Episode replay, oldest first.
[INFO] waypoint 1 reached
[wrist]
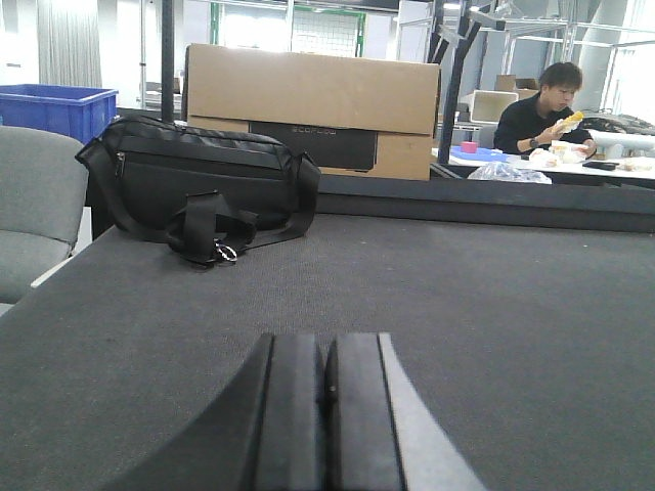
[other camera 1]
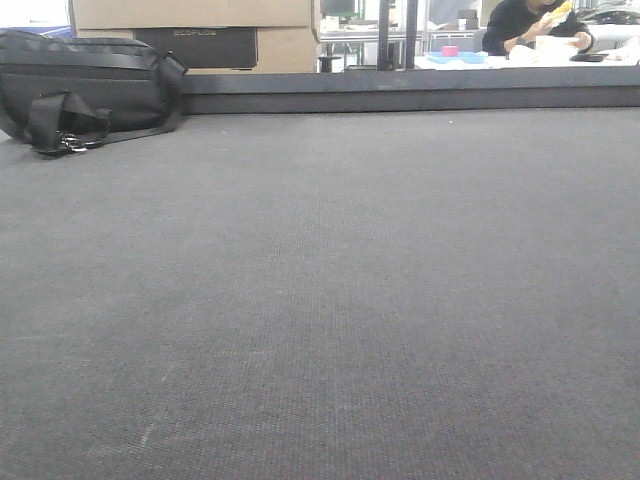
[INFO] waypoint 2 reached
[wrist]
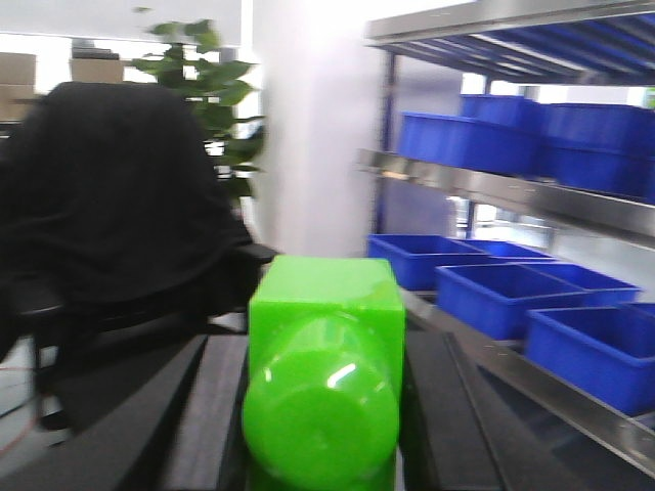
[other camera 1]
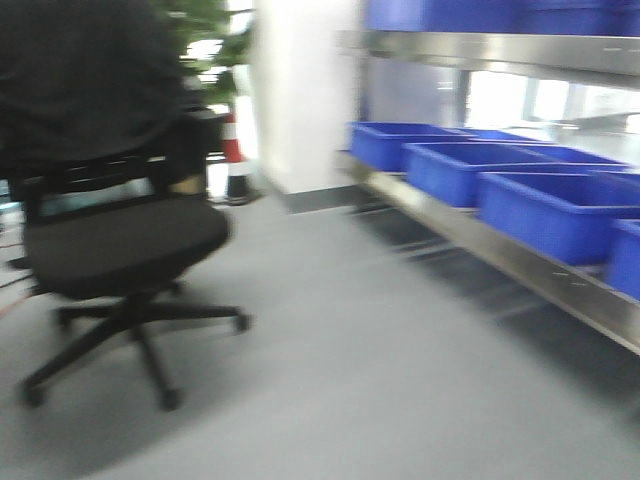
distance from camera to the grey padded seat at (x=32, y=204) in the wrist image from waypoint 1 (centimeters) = 114.8
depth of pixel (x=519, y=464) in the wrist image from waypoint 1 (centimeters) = 34.4
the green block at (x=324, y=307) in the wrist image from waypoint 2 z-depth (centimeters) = 9.4
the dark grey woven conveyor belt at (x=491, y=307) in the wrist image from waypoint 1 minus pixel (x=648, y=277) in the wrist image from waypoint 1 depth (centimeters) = -14.6
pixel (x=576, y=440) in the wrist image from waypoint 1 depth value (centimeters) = 37.4
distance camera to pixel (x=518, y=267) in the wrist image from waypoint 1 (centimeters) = 74.8
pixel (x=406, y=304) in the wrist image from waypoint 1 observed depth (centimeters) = 58.8
